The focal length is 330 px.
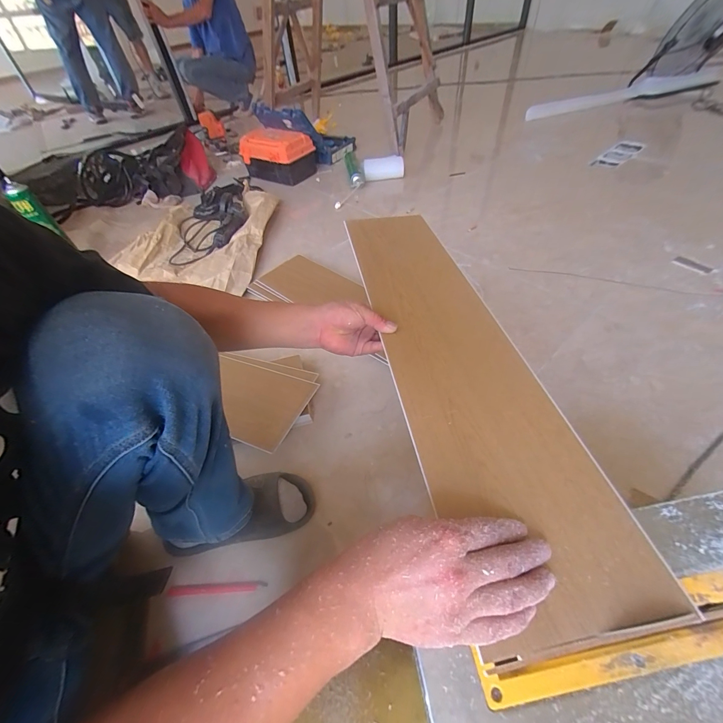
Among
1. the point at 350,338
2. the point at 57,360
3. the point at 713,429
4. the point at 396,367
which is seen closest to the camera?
the point at 57,360

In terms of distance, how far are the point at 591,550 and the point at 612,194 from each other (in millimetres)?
1632

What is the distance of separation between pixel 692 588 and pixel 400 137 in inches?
81.35

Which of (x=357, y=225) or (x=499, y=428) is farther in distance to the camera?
(x=357, y=225)

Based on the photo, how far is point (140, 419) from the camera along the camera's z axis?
0.842ft

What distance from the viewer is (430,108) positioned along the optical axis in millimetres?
2176

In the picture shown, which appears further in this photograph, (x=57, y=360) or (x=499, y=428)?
(x=499, y=428)

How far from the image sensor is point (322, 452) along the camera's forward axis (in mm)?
693

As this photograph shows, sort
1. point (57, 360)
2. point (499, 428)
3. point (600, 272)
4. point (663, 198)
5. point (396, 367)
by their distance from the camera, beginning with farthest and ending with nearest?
point (663, 198), point (600, 272), point (396, 367), point (499, 428), point (57, 360)

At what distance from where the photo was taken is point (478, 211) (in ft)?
4.460

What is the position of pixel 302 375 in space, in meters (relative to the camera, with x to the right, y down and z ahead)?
(-0.137, 0.033, 0.764)

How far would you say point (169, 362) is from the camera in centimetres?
25.9

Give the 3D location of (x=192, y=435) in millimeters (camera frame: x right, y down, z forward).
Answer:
(-161, 70, 312)

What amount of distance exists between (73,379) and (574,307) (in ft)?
3.527

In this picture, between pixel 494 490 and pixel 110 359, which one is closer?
pixel 110 359

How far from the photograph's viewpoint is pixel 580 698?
0.239 meters

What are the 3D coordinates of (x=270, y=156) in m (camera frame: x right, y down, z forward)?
(-0.441, -0.993, 1.591)

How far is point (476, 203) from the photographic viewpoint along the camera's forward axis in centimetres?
140.6

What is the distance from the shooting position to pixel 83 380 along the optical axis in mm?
225

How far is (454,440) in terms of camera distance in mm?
364

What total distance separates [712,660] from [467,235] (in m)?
1.216

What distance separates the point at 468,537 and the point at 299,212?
5.395ft

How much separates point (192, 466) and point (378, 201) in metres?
1.605
